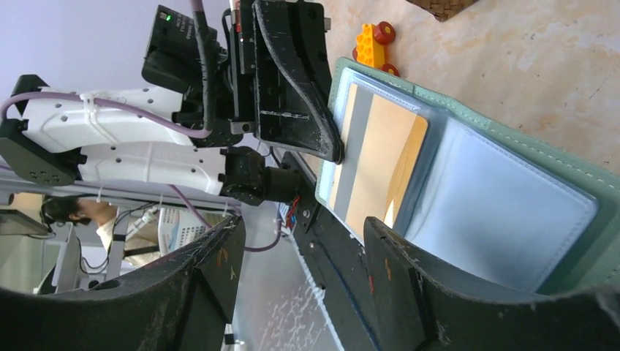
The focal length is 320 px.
When the yellow toy at (377, 36) is the comparison point, does the green cover at (588, 266) sit farther from the camera or closer to it?
Answer:
Closer
Judging by the photo, are the gripper fingertips left of the green cover at (588, 266) or right of it?
Answer:
Left
Should the gripper move to the right or to the left in order to pull away from the yellow toy at (377, 36)?
Answer:
Left
is the yellow toy at (377, 36) down or up from the green cover at (588, 266) in the photo? one word answer
Answer:
Up
